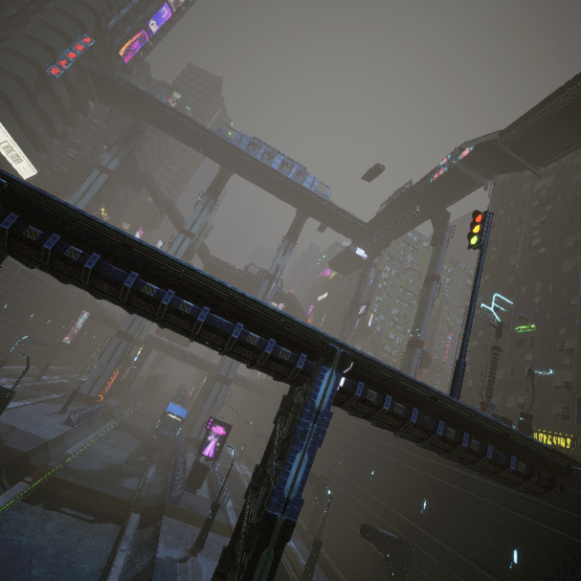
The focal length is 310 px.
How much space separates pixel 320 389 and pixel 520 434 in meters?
9.06

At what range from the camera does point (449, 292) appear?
78.1m

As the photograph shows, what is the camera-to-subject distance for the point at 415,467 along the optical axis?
22.4 meters

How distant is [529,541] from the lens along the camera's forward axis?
47.7 feet

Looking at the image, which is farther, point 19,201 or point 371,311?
point 371,311

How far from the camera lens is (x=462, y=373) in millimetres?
13428

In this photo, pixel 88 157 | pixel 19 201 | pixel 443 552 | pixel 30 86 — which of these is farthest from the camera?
pixel 88 157

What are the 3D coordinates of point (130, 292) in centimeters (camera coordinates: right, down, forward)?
(-554, 7, 1058)

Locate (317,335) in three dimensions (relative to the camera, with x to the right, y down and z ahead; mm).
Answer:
(1057, 1773, 12076)

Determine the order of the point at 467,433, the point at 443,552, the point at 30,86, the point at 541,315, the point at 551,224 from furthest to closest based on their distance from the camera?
the point at 30,86 → the point at 551,224 → the point at 541,315 → the point at 443,552 → the point at 467,433

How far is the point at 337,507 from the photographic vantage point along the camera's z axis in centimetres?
2778

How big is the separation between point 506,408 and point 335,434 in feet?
55.1

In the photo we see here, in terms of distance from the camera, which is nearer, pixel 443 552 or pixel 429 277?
pixel 443 552

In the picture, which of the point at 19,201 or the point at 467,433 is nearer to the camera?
the point at 19,201

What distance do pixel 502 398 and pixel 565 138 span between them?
934 inches

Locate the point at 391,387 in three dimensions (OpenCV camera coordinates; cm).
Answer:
(404, 388, 1232)

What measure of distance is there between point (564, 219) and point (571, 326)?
13.5 m

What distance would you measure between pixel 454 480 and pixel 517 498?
12.9 feet

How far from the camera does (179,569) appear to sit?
15.7 m

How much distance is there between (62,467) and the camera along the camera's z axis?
23.2 metres

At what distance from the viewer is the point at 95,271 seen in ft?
34.1

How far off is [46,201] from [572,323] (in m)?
39.1

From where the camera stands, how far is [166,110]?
46.6 m
